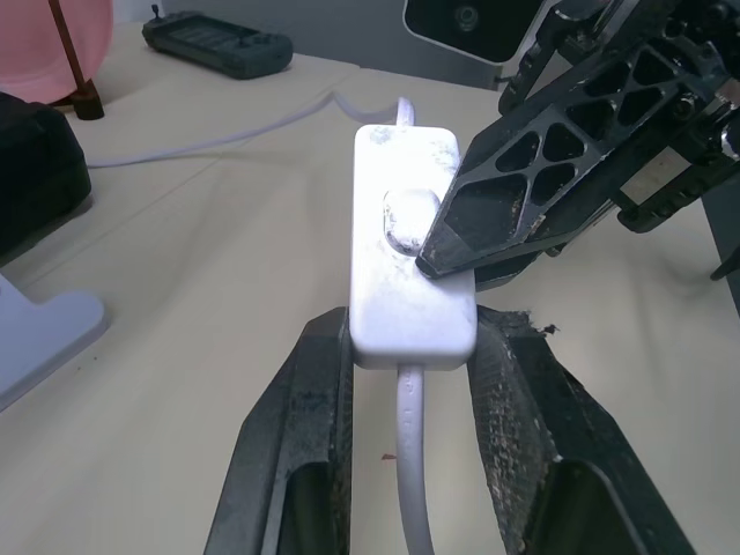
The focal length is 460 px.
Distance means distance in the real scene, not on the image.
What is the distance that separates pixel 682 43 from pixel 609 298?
219 mm

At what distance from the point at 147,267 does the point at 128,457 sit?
0.125m

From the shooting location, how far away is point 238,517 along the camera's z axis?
0.055m

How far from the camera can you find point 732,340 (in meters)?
0.264

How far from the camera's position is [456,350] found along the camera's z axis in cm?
8.8

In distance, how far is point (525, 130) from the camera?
0.279 feet

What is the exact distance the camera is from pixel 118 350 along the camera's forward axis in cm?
22.7

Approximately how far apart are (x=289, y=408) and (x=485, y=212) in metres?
0.051

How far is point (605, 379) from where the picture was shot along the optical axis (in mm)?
235

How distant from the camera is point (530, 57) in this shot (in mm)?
125

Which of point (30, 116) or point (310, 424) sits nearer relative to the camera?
point (310, 424)

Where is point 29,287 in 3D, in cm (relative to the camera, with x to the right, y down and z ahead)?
(-19.4, 0.5, 25.6)

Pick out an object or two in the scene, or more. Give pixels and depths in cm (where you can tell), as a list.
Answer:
- cord (408,451)
- switch (411,250): 9.6 cm

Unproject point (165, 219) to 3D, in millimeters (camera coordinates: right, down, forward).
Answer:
(-142, -42, 316)

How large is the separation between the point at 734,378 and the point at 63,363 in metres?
0.345

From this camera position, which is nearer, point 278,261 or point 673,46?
point 673,46

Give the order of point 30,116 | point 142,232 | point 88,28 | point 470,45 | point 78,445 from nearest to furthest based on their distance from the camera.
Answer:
point 470,45
point 78,445
point 30,116
point 142,232
point 88,28

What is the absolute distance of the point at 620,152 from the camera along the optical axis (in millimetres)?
90
